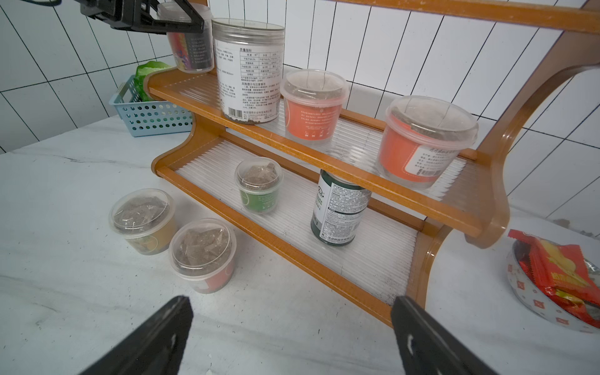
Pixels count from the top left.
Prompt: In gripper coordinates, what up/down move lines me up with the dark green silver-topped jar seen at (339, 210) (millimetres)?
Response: Down 62 millimetres.

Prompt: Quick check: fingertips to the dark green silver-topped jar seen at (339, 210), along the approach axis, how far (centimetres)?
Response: 17.4 centimetres.

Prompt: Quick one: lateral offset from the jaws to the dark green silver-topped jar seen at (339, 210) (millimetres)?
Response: Right 60 millimetres.

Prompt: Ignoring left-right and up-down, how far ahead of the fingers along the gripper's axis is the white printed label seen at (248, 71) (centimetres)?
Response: 20.9 centimetres.

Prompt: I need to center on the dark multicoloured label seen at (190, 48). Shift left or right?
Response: Left.

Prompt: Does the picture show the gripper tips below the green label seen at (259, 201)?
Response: Yes.

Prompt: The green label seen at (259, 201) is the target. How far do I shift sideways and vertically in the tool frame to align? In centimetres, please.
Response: Left 5.7 centimetres and down 8.1 centimetres.

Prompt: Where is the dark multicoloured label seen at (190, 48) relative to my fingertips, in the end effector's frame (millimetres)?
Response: Left 149 millimetres, up 119 millimetres and forward 286 millimetres.

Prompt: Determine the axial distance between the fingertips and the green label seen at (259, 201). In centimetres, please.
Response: 22.9 centimetres.

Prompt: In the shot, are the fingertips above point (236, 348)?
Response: Yes.

